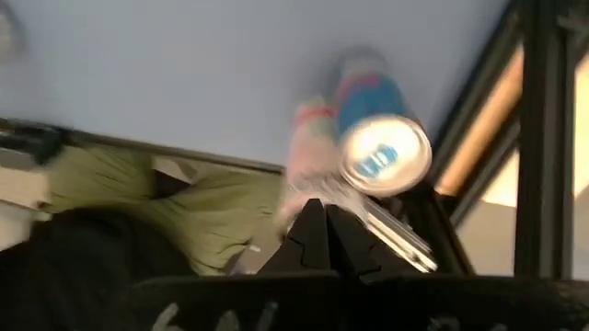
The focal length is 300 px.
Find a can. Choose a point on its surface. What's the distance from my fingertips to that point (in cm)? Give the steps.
Where the fingertips would meet: at (327, 218), depth ≈ 10.9 cm
Can: at (385, 146), depth ≈ 16.9 cm
Ahead = object depth - fingertip depth = 16.9 - 10.9 = 6.0 cm
Right of the fingertips ≈ 3.8 cm
Down from the fingertips ≈ -3.0 cm
Total distance = √(ahead² + right² + down²) = √(6.0² + 3.8² + (-3.0)²) = 7.7 cm
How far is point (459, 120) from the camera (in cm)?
27.9
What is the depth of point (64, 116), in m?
0.332
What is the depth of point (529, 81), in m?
0.190
